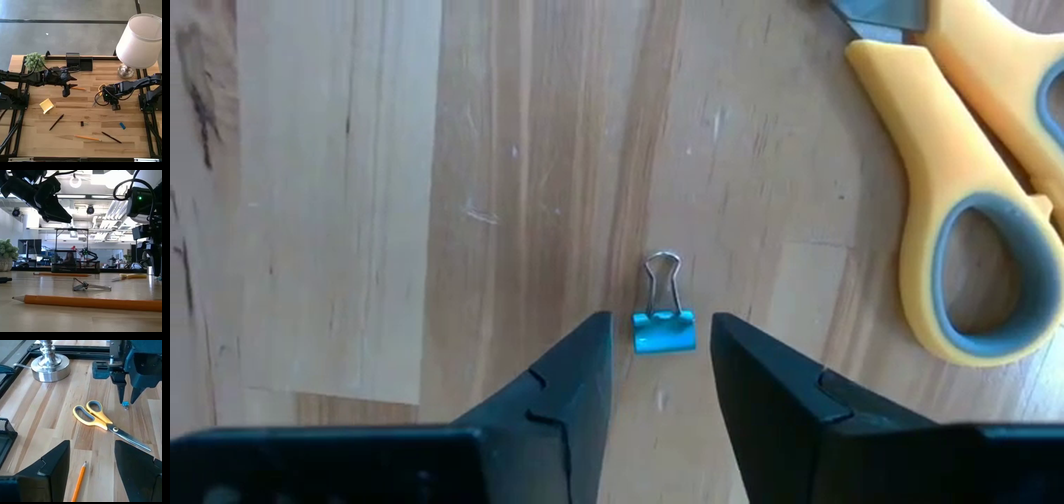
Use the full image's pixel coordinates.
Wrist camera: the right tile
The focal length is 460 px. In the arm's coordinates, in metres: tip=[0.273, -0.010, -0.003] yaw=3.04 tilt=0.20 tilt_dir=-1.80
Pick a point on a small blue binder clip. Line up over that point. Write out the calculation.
Small blue binder clip: pixel (661, 325)
Spot straight below the gripper: (669, 328)
Error right in the picture ≈ -0.002 m
Error up in the picture ≈ 0.001 m
Picture right, in the arm's axes = (cos(yaw), sin(yaw)) = (cos(3.04), sin(3.04)) = (-0.995, 0.101)
Picture up, in the arm's axes = (-sin(yaw), cos(yaw)) = (-0.101, -0.995)
Move = error right · picture right + error up · picture up = -0.002 · (-0.995, 0.101) + 0.001 · (-0.101, -0.995) = (0.002, -0.001) m
Goal = tip + move = (0.273, -0.010) + (0.002, -0.001) = (0.275, -0.011) m
Distance to move = √(0.002² + (-0.001)²) = 0.002 m
Lined up already (within 0.02 m)? 0.002 < 0.02, so yes
